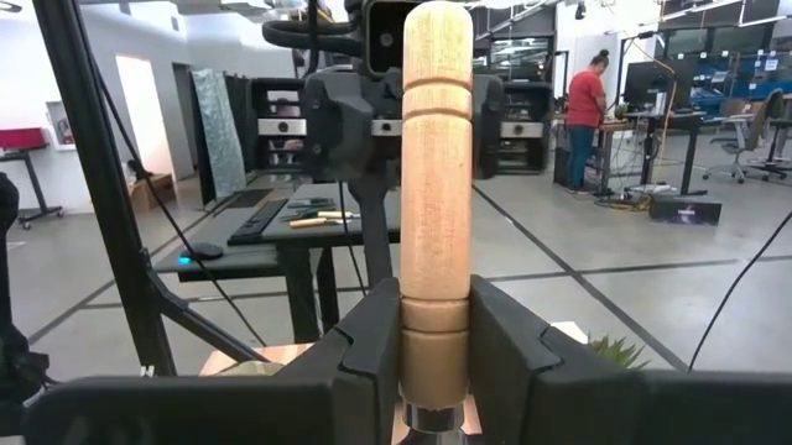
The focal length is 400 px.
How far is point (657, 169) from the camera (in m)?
5.076
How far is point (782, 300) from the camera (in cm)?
248.6
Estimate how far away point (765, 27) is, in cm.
529.4
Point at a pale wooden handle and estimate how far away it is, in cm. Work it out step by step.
Pixel: (438, 25)
Edge pixels: (402, 204), (469, 205)
Size in the image = sqrt((469 - 402)**2 + (205 - 204)**2) = 67 px
True size ~ 1.6 cm
Distance from the camera = focal length * true size / size in the image = 400 * 1.6 / 67 = 9.6 cm
